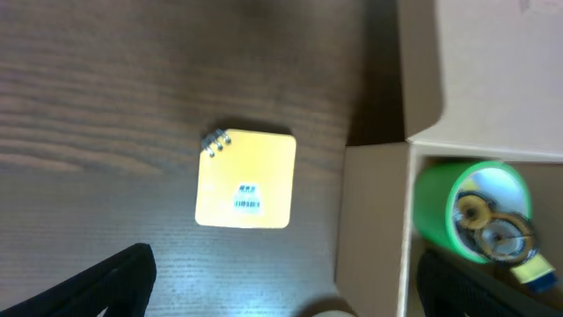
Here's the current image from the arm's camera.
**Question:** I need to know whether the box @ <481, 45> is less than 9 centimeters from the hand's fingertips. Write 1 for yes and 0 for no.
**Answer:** 0

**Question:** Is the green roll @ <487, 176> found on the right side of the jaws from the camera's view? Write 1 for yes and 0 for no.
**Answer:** 1

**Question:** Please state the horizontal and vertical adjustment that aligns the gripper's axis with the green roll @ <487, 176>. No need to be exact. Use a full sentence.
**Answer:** In the tool frame, pointing the fingers straight at the green roll @ <487, 176> calls for a shift of 19 centimeters right and 6 centimeters down.

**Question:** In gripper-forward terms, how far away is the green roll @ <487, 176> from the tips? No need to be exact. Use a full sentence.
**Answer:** The forward offset of the green roll @ <487, 176> from the gripper's fingertips along the gripper's pointing direction is 15 centimeters.

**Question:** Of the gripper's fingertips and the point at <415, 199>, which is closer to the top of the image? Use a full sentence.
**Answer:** The point at <415, 199> is nearer the top of the image than the gripper's fingertips.

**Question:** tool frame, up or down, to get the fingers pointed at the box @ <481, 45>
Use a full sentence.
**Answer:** To aim directly at the box @ <481, 45>, the end effector must shift, in its own frame, up.

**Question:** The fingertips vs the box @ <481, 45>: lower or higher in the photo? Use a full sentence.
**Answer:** The fingertips are lower in the photo.

